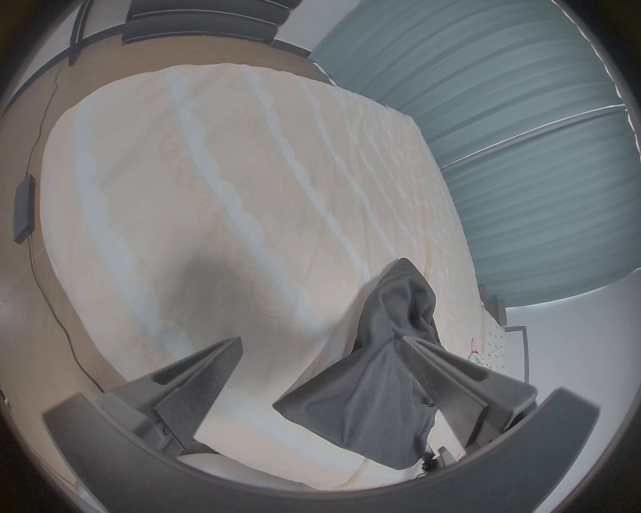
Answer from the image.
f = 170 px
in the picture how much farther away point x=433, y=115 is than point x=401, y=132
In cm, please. 52.4
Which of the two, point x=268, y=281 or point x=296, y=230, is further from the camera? point x=296, y=230
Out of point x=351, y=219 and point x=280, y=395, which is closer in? point x=280, y=395
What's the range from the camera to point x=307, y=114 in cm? 16.9
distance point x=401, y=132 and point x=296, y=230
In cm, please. 57.5
